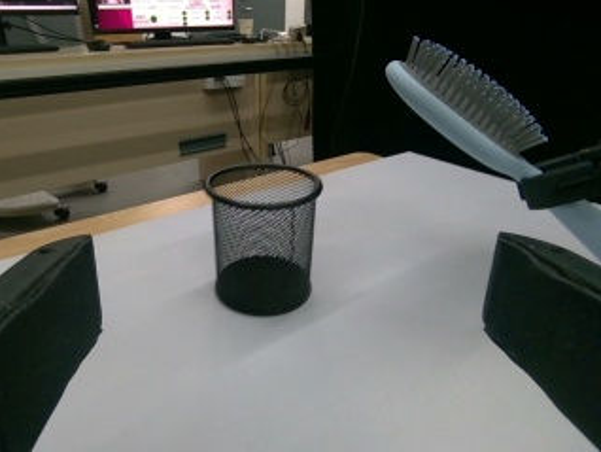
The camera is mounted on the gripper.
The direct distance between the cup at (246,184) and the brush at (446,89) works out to 6.5 in.
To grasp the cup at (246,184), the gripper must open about 2.9 in.
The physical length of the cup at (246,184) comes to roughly 4.9 in.
